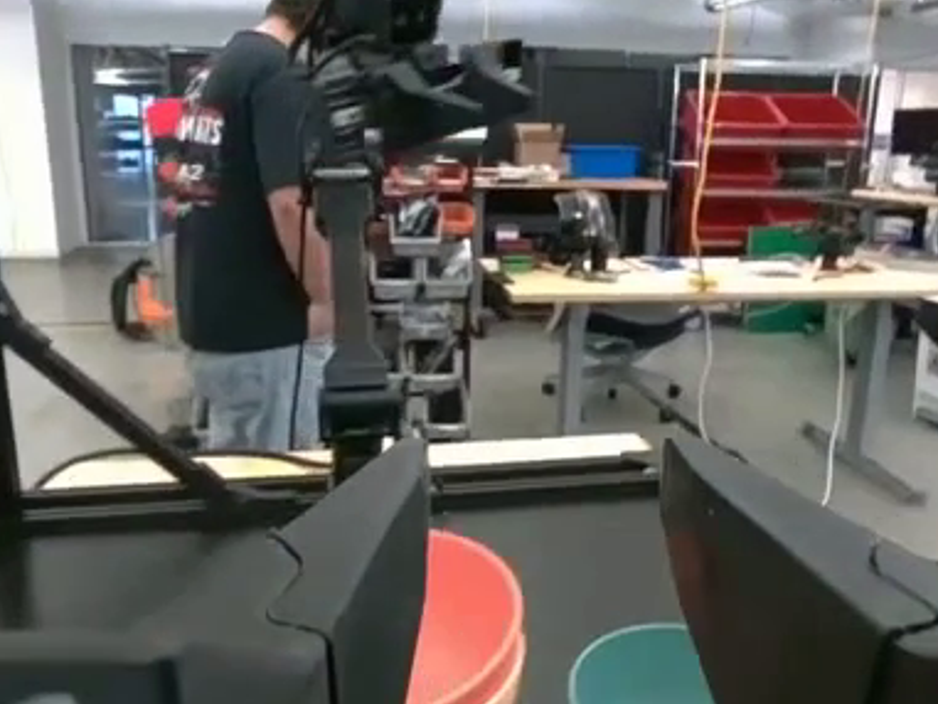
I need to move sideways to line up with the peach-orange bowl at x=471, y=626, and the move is 0.4 inches to the left.
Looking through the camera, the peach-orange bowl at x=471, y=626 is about 15.3 inches away.
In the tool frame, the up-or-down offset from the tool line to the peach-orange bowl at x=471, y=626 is 8.5 inches down.
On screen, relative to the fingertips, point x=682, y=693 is lower.
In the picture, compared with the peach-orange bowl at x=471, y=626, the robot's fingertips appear higher.
